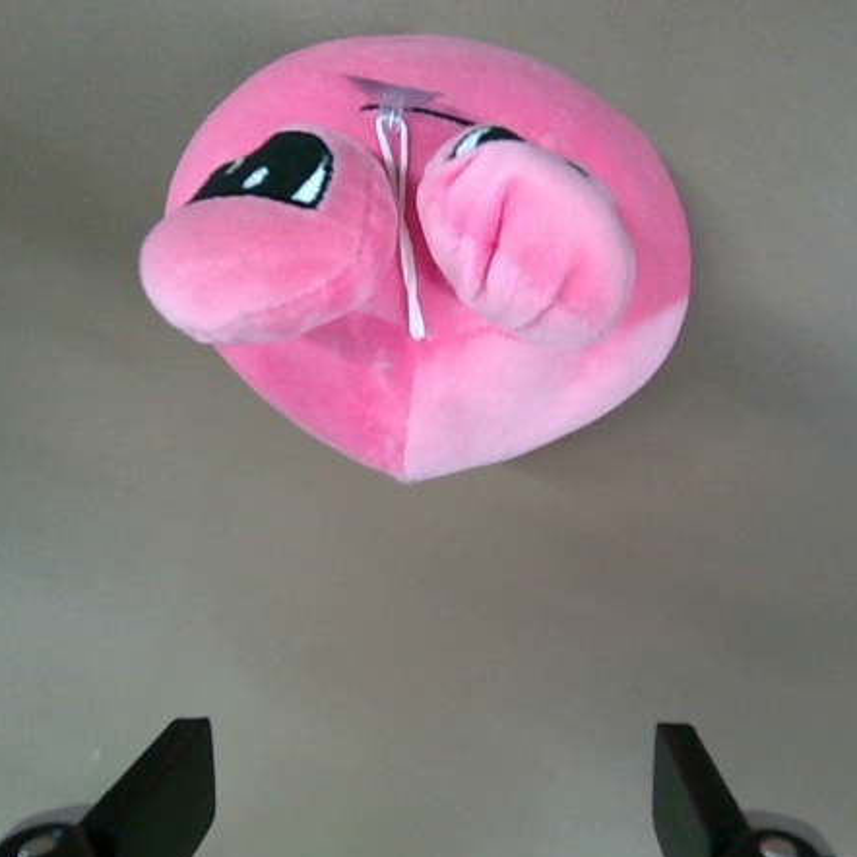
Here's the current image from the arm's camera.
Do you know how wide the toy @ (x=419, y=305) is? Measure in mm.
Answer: Around 158 millimetres
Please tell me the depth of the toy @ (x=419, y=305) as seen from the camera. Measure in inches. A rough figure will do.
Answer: Around 8 inches
